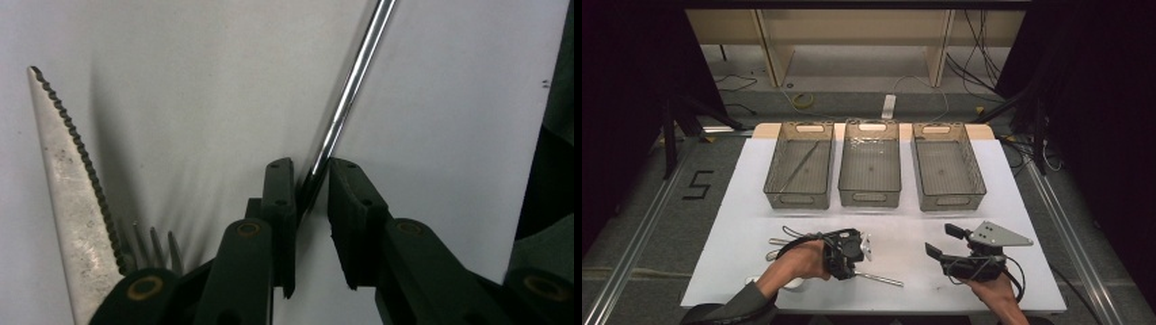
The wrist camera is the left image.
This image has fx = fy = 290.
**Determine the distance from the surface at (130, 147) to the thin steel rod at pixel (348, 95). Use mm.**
approx 84 millimetres

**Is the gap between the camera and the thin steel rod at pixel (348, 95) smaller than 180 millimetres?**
Yes

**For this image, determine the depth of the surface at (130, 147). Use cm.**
Roughly 11.1 centimetres.

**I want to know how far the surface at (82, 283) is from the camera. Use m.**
Approximately 0.100 metres.

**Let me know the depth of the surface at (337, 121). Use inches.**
Looks like 4.3 inches.

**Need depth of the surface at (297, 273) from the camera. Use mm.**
Maybe 115 millimetres.

